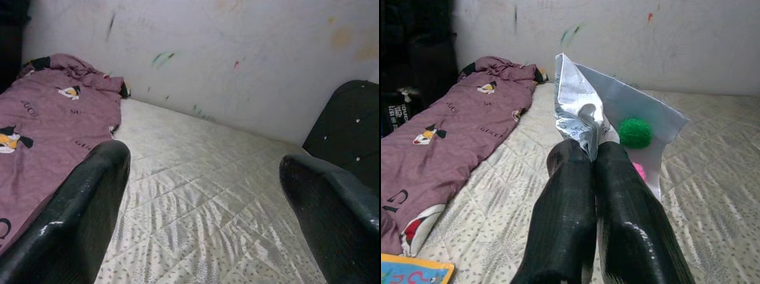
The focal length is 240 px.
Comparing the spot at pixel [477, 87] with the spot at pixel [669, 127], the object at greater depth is the spot at pixel [477, 87].
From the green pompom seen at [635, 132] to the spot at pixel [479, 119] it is 90.6 cm.
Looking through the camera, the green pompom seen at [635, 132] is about 13.6 cm away.
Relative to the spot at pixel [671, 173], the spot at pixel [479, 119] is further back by 22.1 cm.
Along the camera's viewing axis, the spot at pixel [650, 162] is 14.8 cm out.
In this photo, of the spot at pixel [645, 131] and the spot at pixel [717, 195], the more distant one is the spot at pixel [717, 195].
